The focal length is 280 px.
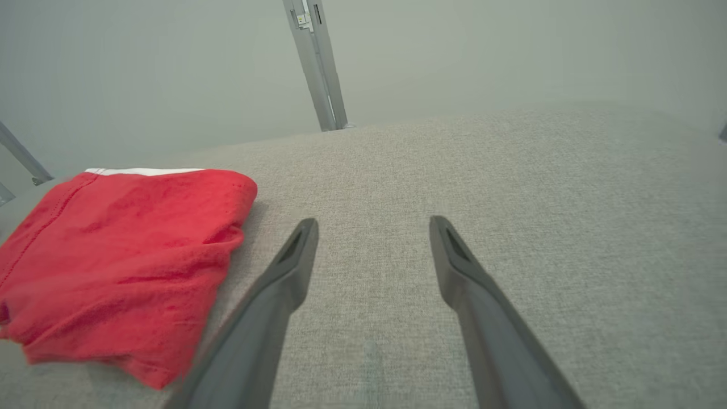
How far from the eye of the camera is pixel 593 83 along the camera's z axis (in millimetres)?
599

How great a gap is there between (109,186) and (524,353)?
0.975ft

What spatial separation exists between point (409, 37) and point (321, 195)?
487 millimetres

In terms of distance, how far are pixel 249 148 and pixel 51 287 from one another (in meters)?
0.284

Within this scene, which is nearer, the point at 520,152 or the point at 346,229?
the point at 346,229

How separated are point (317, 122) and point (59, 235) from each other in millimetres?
579

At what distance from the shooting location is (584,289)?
6.31 inches

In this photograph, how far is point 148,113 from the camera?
72.7 cm

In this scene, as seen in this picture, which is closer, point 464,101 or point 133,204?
point 133,204

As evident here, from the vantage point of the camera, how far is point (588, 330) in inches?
5.67

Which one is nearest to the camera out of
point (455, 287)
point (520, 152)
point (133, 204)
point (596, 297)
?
point (455, 287)

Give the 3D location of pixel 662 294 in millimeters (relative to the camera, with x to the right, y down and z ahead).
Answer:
(169, 51, 150)

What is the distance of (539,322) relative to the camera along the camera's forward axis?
151 mm

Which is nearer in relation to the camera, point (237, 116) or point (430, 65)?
point (430, 65)

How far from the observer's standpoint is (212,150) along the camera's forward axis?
42.7 centimetres

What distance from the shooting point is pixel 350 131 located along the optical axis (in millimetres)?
400

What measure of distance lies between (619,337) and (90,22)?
1.003 m

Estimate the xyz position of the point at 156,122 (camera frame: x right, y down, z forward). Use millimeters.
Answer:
(-556, -219, 742)

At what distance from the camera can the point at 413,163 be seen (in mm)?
285

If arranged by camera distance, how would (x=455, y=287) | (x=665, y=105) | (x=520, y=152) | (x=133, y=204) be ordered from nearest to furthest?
(x=455, y=287) → (x=133, y=204) → (x=520, y=152) → (x=665, y=105)

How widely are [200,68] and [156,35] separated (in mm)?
109

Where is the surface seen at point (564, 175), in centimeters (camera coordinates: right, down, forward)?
(17.4, -2.4, 23.8)

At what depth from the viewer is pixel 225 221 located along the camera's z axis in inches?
8.05
